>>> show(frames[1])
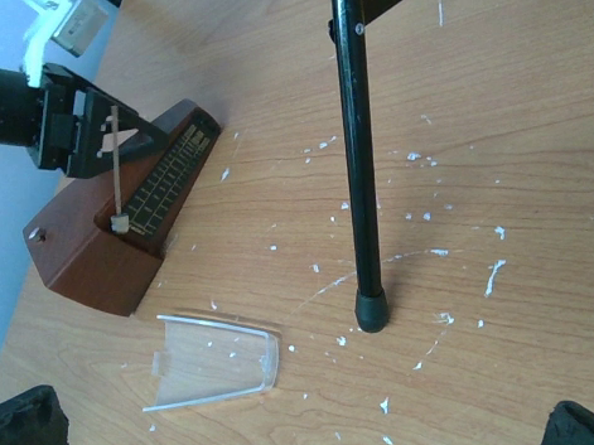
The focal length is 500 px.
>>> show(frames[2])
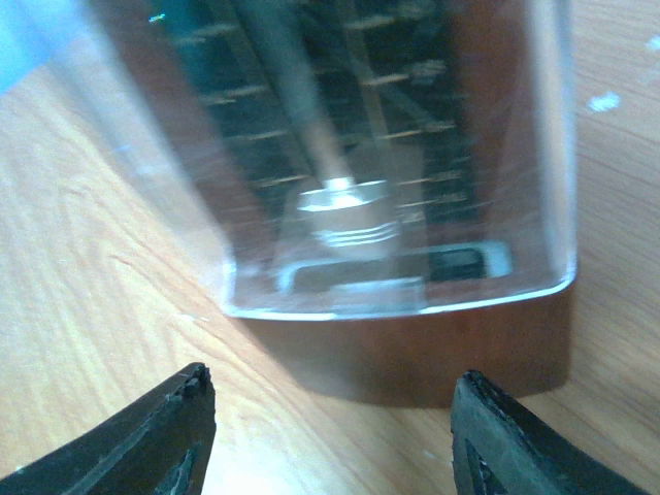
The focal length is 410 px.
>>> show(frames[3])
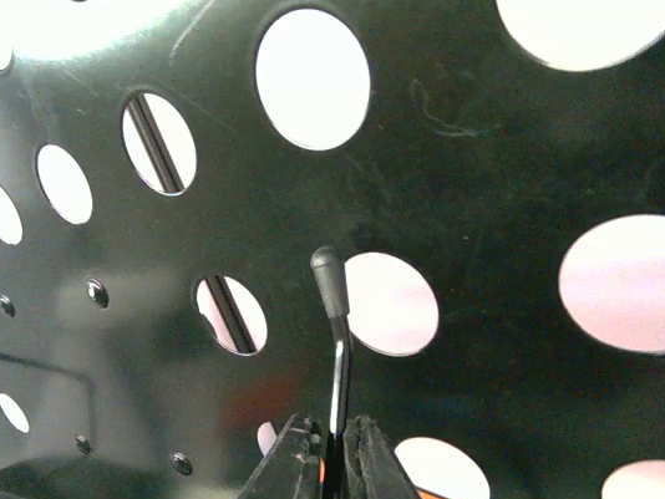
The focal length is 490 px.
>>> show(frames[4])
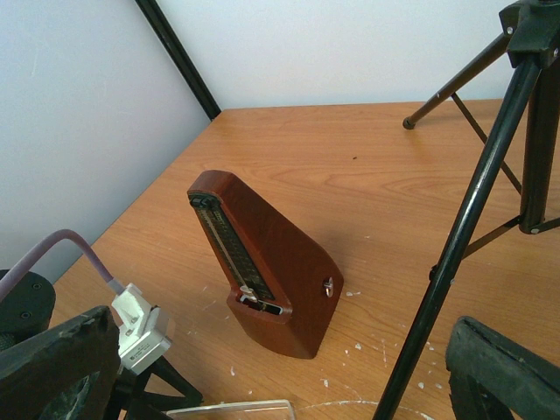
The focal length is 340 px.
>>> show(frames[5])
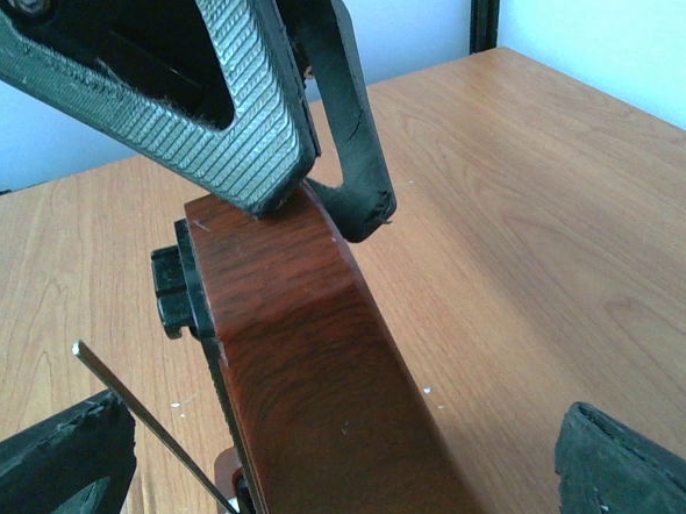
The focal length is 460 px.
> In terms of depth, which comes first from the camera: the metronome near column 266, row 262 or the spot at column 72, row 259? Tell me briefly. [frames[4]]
That's the metronome near column 266, row 262.
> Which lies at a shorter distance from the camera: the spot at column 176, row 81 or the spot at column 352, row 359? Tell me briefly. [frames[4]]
The spot at column 352, row 359 is closer.
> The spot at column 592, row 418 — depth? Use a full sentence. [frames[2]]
The camera is 11.8 cm from the spot at column 592, row 418.
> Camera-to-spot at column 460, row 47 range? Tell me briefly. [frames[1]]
Approximately 31.4 cm.
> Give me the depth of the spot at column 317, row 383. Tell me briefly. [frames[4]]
I'd estimate 32.7 cm.
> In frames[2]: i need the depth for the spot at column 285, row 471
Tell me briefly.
Estimated at 13.8 cm.
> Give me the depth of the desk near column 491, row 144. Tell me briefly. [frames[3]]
Approximately 7.2 cm.
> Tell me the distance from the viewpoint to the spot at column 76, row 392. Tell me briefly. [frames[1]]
About 50.3 cm.
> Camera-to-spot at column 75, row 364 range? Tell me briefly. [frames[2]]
About 19.0 cm from the camera.
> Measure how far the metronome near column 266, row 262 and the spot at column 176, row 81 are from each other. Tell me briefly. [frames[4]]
Best guess: 70.6 cm.
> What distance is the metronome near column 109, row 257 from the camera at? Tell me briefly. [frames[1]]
43.2 cm or so.
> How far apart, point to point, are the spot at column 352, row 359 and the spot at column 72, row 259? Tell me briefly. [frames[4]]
~65.6 cm
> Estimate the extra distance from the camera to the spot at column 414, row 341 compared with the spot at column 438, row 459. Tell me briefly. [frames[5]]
Around 19.1 cm deeper.
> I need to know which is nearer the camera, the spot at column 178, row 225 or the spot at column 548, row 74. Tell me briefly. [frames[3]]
The spot at column 548, row 74 is closer.
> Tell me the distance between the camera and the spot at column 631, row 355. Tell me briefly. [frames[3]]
7.4 cm or so.
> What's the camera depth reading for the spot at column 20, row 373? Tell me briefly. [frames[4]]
About 6.2 cm.
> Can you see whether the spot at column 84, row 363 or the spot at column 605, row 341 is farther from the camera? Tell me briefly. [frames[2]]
the spot at column 84, row 363
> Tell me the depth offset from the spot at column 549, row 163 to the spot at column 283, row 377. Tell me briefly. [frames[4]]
My estimate is 8.0 cm.
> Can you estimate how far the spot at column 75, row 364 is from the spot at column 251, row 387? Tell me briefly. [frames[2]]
I get 9.6 cm.
